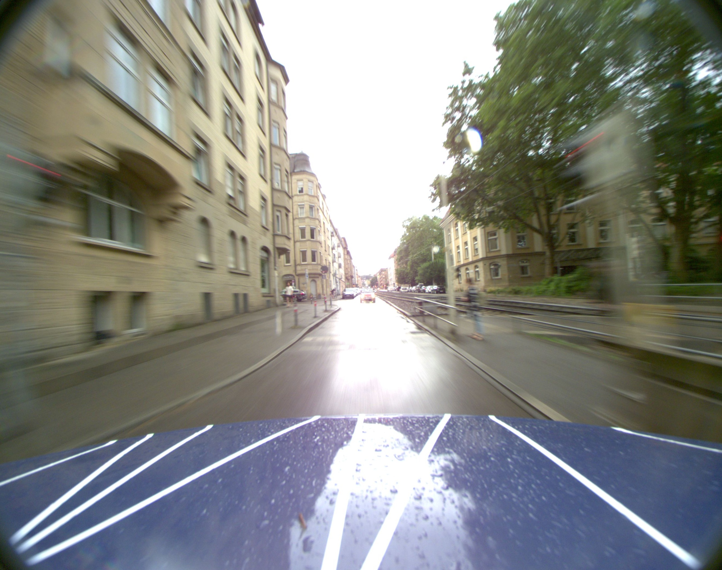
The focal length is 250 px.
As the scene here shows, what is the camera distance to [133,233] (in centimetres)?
767

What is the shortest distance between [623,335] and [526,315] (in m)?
13.4

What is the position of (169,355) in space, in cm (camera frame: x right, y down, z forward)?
(-471, 166, 619)

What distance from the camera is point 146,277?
7.57 metres

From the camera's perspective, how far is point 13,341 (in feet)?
15.1

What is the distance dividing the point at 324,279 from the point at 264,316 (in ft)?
87.5

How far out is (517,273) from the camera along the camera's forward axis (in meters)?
32.9

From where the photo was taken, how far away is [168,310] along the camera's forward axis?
8.24 metres

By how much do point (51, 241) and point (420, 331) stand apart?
32.9 feet

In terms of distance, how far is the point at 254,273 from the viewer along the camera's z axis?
1486cm

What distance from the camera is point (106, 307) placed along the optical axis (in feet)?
21.4

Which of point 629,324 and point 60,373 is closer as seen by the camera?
point 629,324

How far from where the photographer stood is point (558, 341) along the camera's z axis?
25.3ft

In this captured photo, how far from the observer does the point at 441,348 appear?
25.3ft

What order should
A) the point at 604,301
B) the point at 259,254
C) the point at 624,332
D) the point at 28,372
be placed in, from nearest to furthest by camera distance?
the point at 624,332 < the point at 604,301 < the point at 28,372 < the point at 259,254

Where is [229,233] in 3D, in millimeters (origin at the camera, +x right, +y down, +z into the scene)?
(-6615, -2688, 12669)

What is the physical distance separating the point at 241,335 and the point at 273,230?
37.8 ft

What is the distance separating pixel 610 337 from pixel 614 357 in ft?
0.80

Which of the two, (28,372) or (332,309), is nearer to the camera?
(28,372)

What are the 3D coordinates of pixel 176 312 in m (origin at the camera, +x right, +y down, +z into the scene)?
(-6.31, 0.85, 8.61)

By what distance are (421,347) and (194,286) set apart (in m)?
8.64

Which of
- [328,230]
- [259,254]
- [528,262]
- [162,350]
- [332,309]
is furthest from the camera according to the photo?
[328,230]
